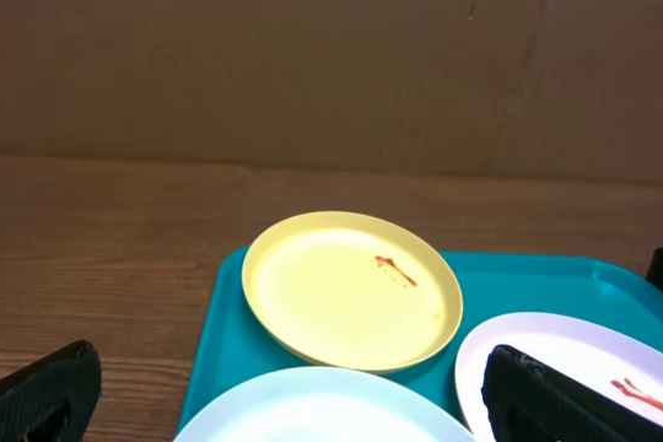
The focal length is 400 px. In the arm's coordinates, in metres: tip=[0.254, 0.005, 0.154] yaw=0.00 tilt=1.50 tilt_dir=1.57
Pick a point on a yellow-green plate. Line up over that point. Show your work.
Yellow-green plate: pixel (351, 289)
Spot straight below the gripper: below the picture
Offset right in the picture ≈ 0.062 m
Offset up in the picture ≈ 0.218 m
Picture right, in the arm's axes = (cos(yaw), sin(yaw)) = (cos(0.00), sin(0.00)) = (1.000, 0.000)
Picture up, in the arm's axes = (-sin(yaw), cos(yaw)) = (0.000, 1.000)
Move = offset right × picture right + offset up × picture up = 0.062 × (1.000, 0.000) + 0.218 × (0.000, 1.000) = (0.062, 0.218) m
New position = tip + move = (0.254, 0.005) + (0.062, 0.218) = (0.316, 0.223) m
Distance to move = √(0.062² + 0.218²) = 0.227 m
Lined up before moving (within 0.02 m)? 0.227 ≥ 0.02, so no
